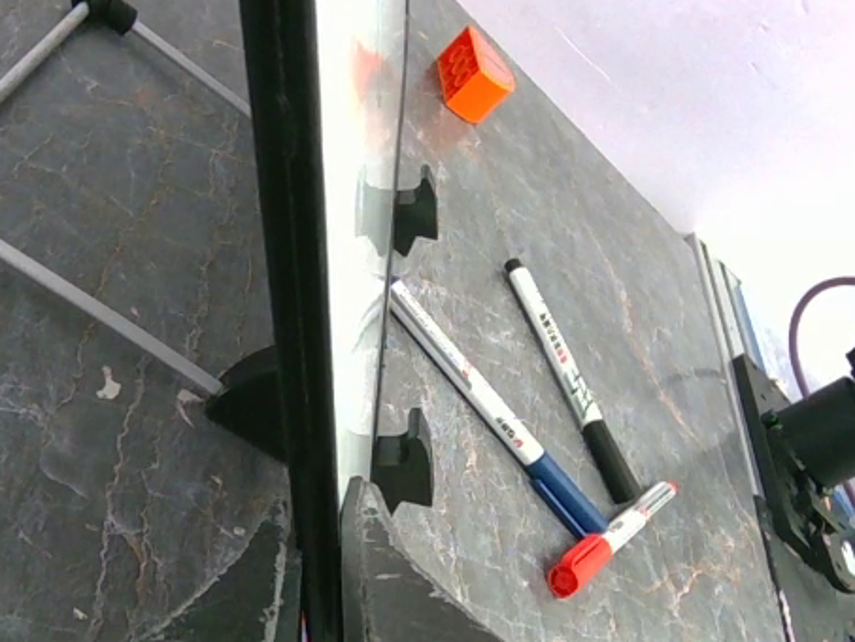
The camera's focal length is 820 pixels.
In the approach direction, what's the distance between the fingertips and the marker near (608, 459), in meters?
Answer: 0.140
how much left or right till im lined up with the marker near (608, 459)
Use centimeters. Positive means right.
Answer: 13.0
